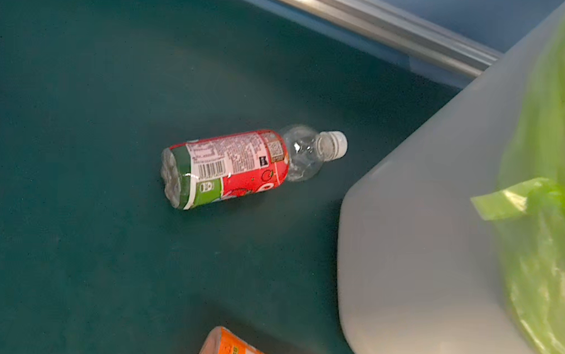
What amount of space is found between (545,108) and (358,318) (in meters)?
0.21

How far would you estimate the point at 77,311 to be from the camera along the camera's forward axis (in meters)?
0.30

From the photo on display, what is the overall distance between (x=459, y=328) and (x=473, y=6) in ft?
1.29

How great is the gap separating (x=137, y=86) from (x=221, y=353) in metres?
0.28

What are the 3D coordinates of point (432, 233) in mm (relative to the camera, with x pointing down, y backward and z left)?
(37, -294, -99)

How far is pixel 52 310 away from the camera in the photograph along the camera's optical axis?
0.29 metres

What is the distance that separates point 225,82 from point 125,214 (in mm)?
202

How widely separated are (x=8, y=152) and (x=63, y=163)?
53mm

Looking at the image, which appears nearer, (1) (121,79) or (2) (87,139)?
(2) (87,139)

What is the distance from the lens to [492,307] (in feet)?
0.80

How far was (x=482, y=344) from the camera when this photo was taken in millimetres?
255

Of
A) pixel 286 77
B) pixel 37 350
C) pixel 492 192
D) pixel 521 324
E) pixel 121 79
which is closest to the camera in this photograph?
pixel 521 324

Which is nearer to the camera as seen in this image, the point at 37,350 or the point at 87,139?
the point at 37,350

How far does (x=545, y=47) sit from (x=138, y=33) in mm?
381

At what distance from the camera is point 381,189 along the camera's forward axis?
1.204ft

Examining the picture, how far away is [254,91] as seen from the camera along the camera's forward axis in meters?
0.47

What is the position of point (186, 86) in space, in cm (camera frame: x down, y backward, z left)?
(-10.1, -43.3, 11.7)

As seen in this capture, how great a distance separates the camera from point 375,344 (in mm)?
350

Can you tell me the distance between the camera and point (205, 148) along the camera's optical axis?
0.35m

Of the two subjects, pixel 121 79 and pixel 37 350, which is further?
pixel 121 79

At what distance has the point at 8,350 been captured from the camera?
0.878ft

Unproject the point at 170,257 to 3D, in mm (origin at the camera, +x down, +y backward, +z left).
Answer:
(75, -355, 112)

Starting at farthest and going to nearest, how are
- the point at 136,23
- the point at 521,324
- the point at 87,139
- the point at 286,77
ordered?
the point at 286,77 → the point at 136,23 → the point at 87,139 → the point at 521,324
